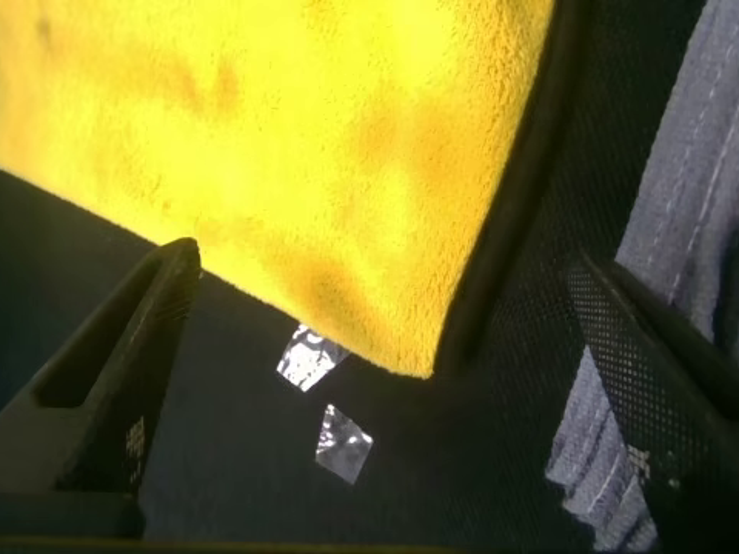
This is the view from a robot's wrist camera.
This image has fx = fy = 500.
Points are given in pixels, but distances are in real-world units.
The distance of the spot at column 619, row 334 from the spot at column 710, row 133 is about 0.05 m.
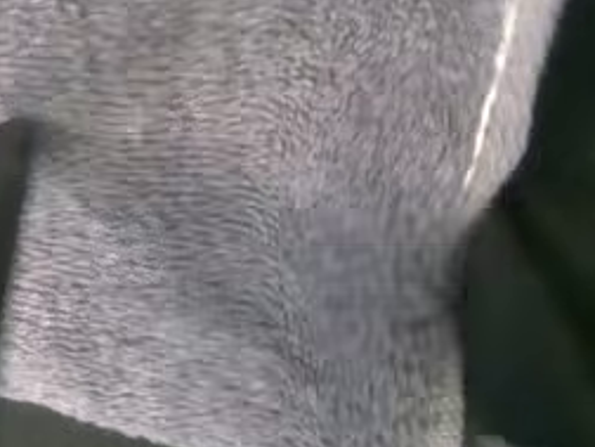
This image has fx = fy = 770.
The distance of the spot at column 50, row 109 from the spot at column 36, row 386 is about 0.07 m.
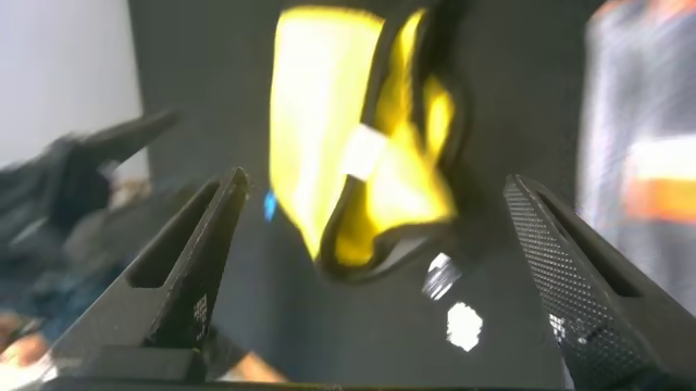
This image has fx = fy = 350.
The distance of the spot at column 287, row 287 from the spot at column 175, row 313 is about 0.32 m.
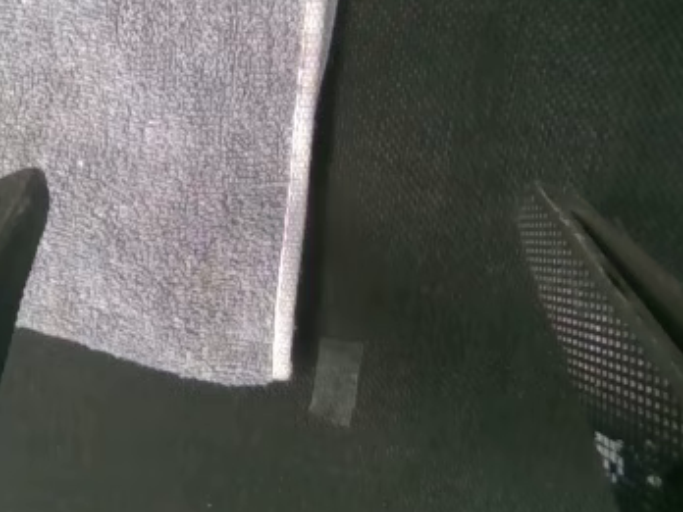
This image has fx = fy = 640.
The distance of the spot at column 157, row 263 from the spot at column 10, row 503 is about 0.13 m.
